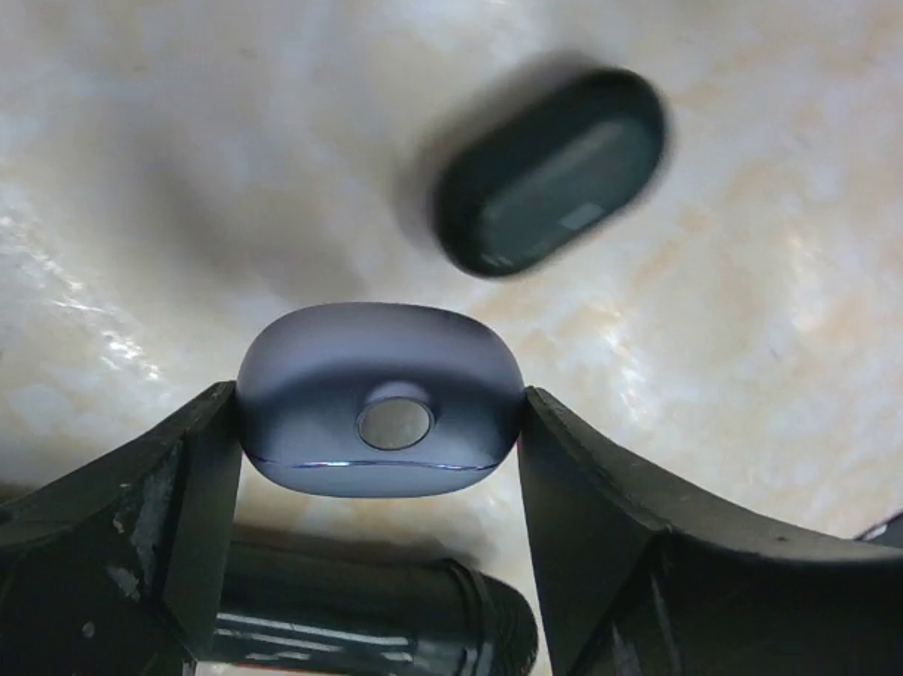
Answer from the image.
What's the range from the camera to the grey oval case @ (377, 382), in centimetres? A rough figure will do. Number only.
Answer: 12
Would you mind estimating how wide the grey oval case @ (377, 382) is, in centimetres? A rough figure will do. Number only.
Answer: 4
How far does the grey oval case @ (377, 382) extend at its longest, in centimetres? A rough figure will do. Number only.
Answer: 6
